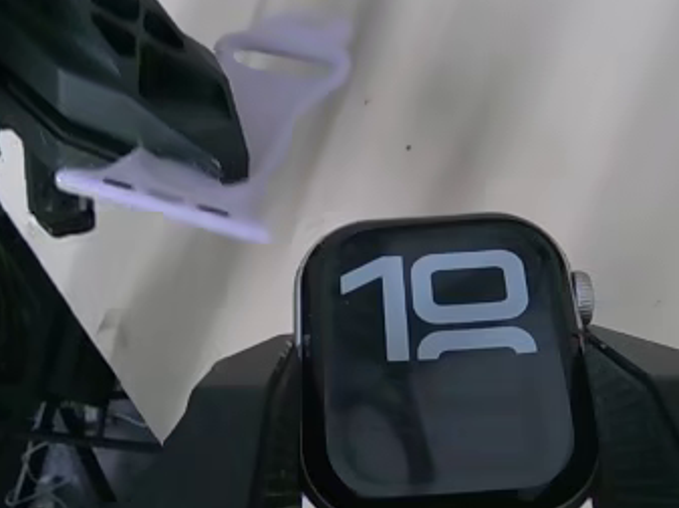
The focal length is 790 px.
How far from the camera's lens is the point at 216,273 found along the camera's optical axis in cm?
32.6

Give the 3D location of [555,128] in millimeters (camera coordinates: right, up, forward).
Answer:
(54, 32, 199)

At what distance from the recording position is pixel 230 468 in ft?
0.225

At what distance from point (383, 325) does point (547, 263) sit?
0.070 ft

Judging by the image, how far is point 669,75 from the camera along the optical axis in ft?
0.575

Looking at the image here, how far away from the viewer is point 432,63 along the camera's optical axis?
24.2cm

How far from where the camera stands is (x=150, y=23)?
0.417 feet

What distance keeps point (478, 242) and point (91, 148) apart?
6.6 centimetres

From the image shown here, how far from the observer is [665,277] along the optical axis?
167mm

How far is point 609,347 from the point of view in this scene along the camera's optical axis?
9.1 cm

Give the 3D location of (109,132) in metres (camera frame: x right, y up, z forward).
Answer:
(-0.035, 0.019, 0.122)

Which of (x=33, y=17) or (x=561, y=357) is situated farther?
(x=33, y=17)

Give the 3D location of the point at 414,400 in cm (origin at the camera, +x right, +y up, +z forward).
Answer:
(0.9, -1.7, 9.1)

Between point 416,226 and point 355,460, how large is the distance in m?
0.030

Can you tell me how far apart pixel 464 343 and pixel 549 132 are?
12.2 centimetres

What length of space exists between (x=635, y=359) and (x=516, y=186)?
12.5 cm

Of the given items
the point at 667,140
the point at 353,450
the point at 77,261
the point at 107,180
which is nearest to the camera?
the point at 353,450

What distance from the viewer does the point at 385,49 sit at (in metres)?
0.262

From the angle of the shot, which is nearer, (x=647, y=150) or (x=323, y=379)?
(x=323, y=379)

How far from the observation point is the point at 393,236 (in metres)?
0.099

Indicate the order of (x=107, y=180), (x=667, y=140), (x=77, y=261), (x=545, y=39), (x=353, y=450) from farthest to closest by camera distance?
(x=77, y=261)
(x=545, y=39)
(x=667, y=140)
(x=107, y=180)
(x=353, y=450)

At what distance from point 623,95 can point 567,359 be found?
0.112m

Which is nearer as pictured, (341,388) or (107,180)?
(341,388)
